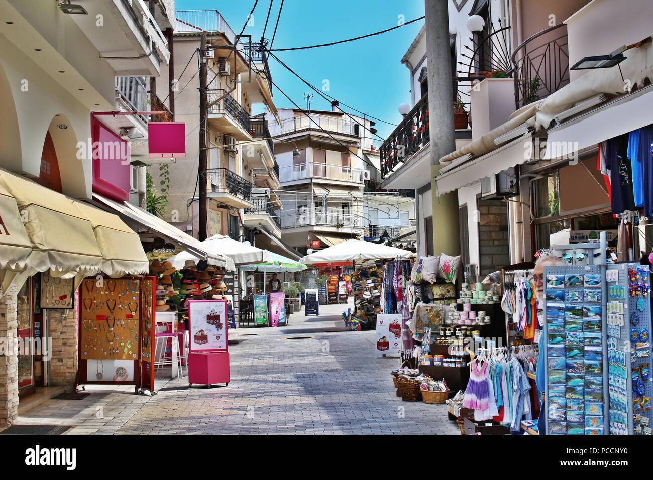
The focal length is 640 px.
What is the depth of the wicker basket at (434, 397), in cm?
917.2
